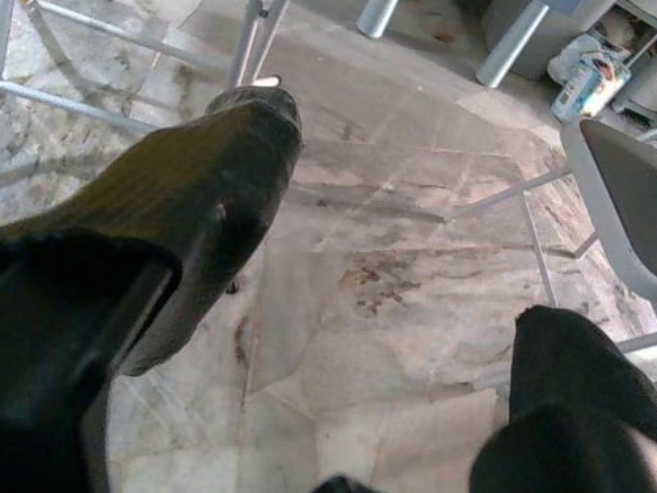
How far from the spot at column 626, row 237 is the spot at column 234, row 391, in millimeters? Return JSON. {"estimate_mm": 636}
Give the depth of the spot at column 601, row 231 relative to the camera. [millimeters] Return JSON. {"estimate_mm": 780}
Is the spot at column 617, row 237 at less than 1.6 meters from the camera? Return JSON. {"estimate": true}
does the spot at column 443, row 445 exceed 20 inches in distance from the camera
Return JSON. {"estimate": true}
